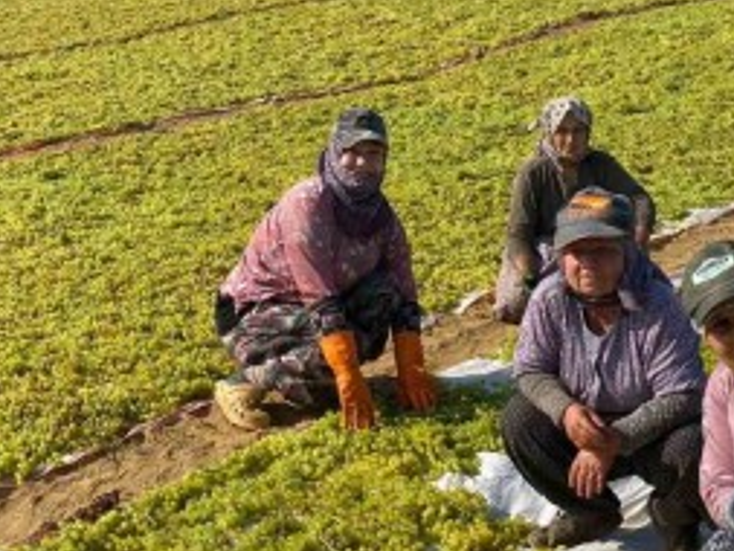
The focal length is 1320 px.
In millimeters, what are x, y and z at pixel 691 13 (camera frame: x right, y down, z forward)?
(5381, -4361, 21906)

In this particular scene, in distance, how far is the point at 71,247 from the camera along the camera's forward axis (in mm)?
11168

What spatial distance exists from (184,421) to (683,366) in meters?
3.45

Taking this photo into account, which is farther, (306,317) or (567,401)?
(306,317)

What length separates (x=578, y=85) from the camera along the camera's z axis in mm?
17272

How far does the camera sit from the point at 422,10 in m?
24.4

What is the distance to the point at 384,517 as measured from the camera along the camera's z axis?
230 inches

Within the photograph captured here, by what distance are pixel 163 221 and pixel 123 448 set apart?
4.76 metres

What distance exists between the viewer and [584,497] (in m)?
5.19

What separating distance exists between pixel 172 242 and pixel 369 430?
4.97 meters

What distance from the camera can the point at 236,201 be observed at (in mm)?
12586

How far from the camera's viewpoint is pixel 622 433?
510cm

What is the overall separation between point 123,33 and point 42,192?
11.0 metres

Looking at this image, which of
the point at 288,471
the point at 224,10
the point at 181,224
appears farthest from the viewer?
the point at 224,10

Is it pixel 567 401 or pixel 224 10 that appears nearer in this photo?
pixel 567 401

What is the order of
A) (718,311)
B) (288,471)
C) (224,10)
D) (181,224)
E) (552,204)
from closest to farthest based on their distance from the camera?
1. (718,311)
2. (288,471)
3. (552,204)
4. (181,224)
5. (224,10)

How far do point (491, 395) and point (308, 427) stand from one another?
1.02 metres

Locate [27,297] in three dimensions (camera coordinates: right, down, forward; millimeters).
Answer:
(-2555, 162, 9882)

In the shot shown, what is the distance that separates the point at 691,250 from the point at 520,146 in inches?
156

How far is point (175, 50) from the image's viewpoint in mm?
21331

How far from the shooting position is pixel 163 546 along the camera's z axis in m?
5.79

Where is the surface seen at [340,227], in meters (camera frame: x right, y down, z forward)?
(-0.14, -0.25, 6.91)

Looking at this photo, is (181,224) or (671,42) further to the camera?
(671,42)
